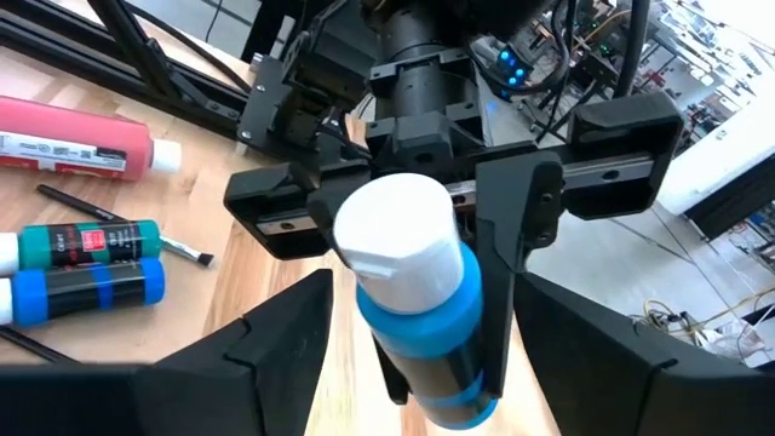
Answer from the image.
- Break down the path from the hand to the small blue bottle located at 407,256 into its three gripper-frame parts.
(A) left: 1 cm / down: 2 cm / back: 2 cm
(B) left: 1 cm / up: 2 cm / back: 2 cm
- B
